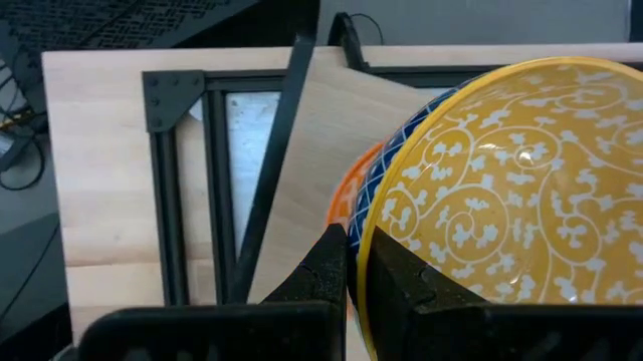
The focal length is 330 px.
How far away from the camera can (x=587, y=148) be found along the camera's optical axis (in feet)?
0.409

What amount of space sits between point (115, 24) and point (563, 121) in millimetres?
718

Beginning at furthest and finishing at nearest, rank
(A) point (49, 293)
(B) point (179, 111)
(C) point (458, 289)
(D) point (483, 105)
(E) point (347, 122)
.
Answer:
(A) point (49, 293)
(B) point (179, 111)
(E) point (347, 122)
(D) point (483, 105)
(C) point (458, 289)

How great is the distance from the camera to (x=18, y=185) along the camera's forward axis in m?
1.178

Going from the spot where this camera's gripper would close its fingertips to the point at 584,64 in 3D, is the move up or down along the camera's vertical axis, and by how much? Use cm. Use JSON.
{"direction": "up", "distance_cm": 5.5}

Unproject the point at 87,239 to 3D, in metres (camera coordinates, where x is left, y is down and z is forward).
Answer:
(0.261, 0.061, 0.355)

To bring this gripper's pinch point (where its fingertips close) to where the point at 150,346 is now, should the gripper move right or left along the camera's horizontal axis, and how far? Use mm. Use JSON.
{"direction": "left", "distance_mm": 30}

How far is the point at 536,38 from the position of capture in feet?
4.018

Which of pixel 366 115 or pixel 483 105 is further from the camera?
pixel 366 115

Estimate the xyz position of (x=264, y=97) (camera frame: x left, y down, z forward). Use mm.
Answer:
(64, -93, 350)

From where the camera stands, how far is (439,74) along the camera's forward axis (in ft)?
1.153

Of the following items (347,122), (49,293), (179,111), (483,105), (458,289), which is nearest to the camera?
(458,289)

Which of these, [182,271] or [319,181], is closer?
[319,181]

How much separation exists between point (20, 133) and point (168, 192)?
1.218m

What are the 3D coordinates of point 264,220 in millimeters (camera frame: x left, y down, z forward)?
(33, 20, 182)

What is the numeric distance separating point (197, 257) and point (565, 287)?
338 mm

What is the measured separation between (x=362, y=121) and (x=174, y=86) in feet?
0.705

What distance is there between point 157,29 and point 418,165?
0.648m

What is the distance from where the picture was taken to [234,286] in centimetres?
18.5

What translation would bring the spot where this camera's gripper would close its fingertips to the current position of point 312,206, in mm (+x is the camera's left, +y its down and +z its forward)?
(18, -4, 106)

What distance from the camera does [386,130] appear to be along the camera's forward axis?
0.215 meters

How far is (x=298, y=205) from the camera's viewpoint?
21.5 centimetres

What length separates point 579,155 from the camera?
127mm

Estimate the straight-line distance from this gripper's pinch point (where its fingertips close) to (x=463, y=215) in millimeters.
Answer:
51

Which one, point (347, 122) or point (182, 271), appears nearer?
point (347, 122)

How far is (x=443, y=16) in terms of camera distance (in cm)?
119.2

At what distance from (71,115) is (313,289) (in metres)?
0.397
